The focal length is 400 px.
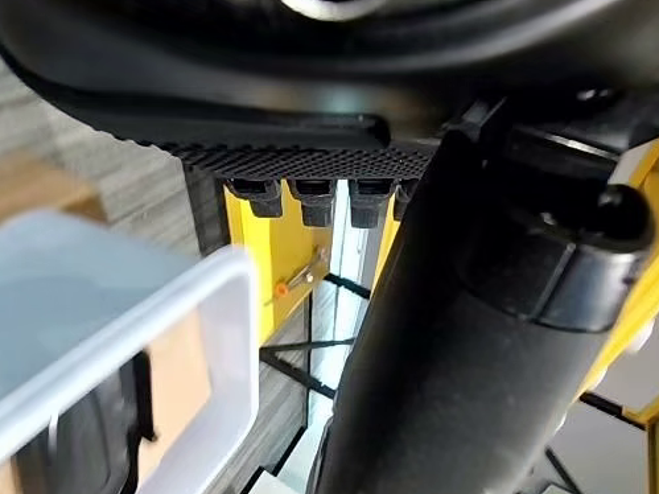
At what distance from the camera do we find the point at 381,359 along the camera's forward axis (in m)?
0.074

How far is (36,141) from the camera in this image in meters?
0.728

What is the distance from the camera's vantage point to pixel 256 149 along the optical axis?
7.8 cm

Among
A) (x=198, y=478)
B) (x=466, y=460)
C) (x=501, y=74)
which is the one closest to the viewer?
(x=501, y=74)

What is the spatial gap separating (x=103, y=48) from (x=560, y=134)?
61 mm

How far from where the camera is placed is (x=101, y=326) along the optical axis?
0.369 meters

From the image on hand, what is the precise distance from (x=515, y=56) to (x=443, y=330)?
41 mm

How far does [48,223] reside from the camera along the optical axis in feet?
1.626

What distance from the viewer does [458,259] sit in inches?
2.42

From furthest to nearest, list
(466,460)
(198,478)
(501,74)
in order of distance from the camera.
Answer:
(198,478), (466,460), (501,74)

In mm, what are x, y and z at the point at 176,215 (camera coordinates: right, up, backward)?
(-403, 80, -1095)

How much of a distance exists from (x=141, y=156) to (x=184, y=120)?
96.4 centimetres

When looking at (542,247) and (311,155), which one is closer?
(542,247)

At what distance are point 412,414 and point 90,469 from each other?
56.7cm

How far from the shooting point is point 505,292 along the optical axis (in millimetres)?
59

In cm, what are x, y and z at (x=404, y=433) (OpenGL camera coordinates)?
(1.4, -3.4, -7.3)

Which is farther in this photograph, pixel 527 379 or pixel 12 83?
pixel 12 83

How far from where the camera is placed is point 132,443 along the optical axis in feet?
1.774

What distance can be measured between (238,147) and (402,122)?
1.25 inches

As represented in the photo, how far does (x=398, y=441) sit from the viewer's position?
7.4cm

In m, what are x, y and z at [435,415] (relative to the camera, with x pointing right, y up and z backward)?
(0.019, -0.030, -0.070)

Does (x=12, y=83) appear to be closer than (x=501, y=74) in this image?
No

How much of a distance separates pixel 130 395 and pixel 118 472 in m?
0.104
